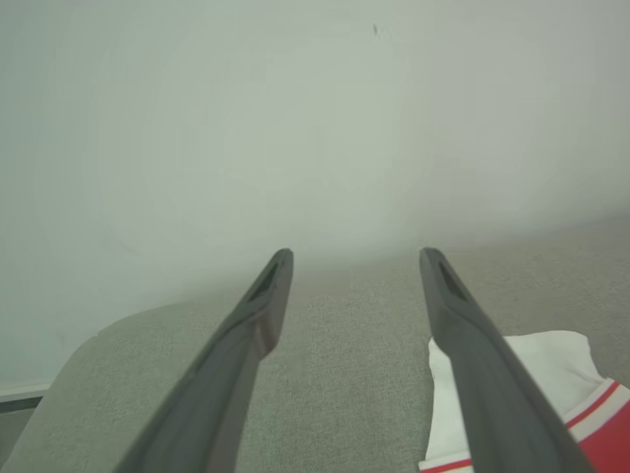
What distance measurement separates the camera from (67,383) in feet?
1.140

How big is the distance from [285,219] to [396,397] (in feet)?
1.059

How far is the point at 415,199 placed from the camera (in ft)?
1.658

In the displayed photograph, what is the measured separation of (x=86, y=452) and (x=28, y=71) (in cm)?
41.6

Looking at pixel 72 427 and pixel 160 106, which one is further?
pixel 160 106

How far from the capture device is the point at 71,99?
41.2 centimetres

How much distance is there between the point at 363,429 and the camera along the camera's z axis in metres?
0.232

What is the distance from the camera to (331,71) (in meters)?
0.411

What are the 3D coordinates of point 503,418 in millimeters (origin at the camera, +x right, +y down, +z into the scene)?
(36, 35, 55)

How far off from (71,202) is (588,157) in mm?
803

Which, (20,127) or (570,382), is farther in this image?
(20,127)

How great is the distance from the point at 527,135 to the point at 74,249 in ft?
2.328

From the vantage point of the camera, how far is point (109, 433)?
0.279 metres

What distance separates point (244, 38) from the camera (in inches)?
15.39

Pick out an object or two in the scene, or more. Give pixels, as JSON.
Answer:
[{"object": "white sleeve", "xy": [540, 375]}]

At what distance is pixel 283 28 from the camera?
38.7cm

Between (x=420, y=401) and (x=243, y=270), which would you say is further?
(x=243, y=270)

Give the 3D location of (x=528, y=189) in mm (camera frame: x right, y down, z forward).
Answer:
(364, -81, 511)
